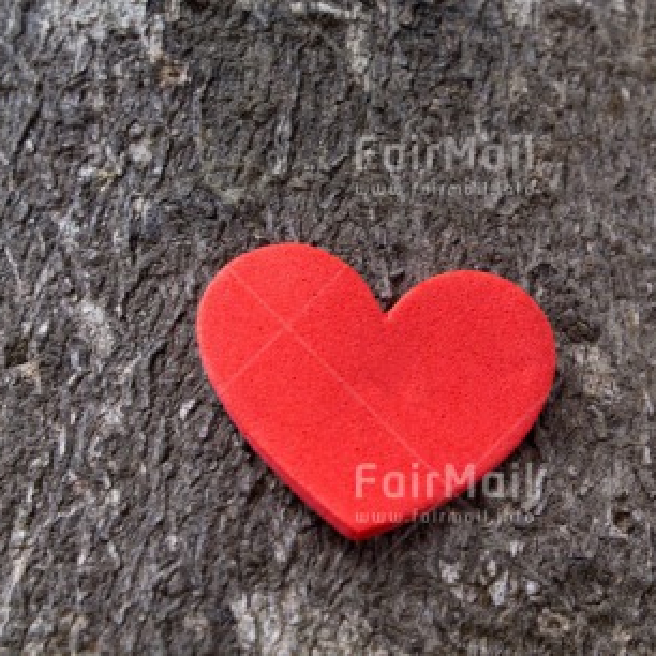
### 3 centimeters wide hole, the heart shape pass or not
Reply YES or NO.
NO

